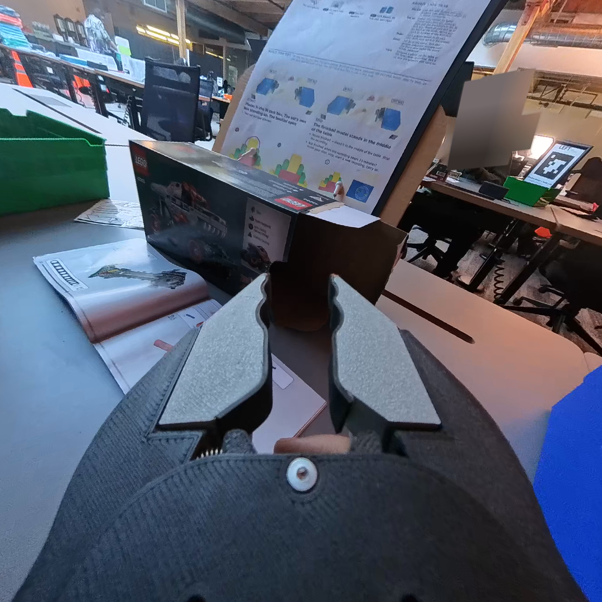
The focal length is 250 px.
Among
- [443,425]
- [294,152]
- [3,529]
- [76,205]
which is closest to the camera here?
[443,425]

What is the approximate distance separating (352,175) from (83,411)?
1.268 ft

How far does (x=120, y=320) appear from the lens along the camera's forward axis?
25.2cm

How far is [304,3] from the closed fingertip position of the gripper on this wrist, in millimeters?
516

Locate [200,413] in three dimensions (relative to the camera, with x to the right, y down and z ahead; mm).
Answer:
(-26, 29, 65)

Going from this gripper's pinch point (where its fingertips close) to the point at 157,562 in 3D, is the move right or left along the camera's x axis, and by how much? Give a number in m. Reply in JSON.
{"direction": "left", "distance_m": 0.022}

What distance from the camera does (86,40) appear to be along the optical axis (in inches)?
169.47

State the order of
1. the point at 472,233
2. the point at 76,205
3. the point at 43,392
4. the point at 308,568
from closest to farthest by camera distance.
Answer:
the point at 308,568
the point at 43,392
the point at 76,205
the point at 472,233

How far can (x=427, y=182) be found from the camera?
1387 mm

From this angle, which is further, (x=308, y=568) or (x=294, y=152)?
(x=294, y=152)

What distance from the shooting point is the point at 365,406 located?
67mm

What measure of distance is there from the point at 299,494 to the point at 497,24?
7379mm

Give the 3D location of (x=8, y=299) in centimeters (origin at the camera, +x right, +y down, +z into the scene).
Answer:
(-30.5, -0.1, 26.4)

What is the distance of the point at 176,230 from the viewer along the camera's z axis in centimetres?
34.2

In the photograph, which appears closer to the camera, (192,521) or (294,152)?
(192,521)

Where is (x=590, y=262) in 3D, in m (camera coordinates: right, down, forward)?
(1.651, -0.221, 1.442)

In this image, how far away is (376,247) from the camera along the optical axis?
0.866 feet

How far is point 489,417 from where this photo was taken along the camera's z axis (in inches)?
2.56

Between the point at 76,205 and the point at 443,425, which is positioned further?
the point at 76,205

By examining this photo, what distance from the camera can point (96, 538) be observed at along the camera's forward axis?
44 mm

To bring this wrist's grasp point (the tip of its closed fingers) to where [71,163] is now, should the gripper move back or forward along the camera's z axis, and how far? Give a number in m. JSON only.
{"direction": "forward", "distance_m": 0.259}

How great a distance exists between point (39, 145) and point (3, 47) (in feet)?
19.860

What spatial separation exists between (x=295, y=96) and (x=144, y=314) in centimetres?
37.6

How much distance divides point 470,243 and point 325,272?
2026 mm

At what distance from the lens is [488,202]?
126.8 cm

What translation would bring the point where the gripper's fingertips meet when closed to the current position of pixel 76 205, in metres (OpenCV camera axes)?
(-0.396, -0.154, 0.293)

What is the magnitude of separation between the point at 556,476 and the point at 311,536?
0.271 meters
